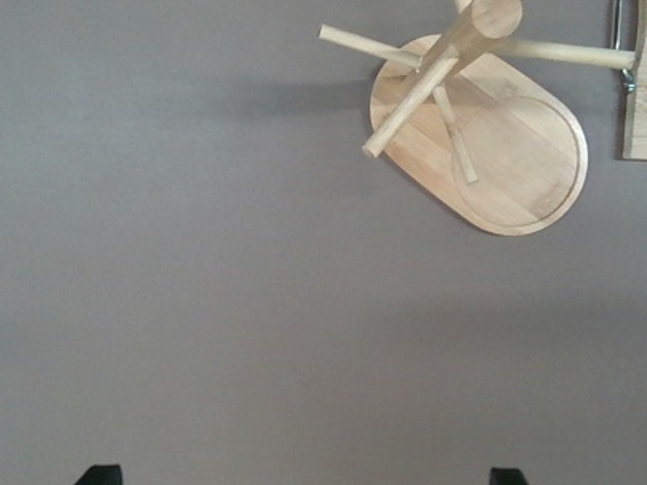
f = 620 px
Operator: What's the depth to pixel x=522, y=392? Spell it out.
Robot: Sixty-one centimetres
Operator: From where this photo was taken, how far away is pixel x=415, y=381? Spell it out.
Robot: Sixty-one centimetres
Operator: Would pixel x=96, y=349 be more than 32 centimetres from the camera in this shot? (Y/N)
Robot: Y
